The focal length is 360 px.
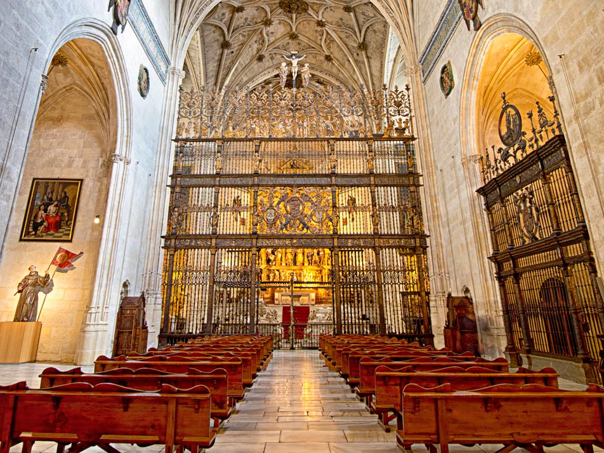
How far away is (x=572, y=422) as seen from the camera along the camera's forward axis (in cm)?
241

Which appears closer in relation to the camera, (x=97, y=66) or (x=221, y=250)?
(x=97, y=66)

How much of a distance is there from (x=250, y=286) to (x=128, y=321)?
12.9 ft

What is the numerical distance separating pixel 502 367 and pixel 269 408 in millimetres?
2926

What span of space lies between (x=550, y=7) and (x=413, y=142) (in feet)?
25.4

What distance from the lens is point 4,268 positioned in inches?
416

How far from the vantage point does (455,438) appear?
243cm

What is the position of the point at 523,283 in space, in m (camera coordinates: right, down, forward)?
(5.29, 1.37, 8.58)

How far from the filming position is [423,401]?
2.44m

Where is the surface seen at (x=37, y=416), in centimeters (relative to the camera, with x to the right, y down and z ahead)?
(-174, 125, 235)

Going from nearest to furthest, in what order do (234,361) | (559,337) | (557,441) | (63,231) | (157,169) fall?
(557,441) < (234,361) < (559,337) < (63,231) < (157,169)

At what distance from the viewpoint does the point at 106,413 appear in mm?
2337

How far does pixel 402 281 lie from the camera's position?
12.7 metres

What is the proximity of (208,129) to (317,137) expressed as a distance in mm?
4771

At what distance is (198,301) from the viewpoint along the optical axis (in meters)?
11.7

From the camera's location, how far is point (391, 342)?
793 centimetres

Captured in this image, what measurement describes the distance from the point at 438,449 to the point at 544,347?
658 cm

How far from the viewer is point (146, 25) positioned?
39.5 feet

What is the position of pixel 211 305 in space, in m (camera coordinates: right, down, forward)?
(-3.04, 2.66, 12.05)

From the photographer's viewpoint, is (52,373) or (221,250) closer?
(52,373)

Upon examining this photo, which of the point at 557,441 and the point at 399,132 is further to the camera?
the point at 399,132

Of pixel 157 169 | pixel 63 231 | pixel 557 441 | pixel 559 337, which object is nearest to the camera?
pixel 557 441

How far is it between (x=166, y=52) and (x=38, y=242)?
833cm
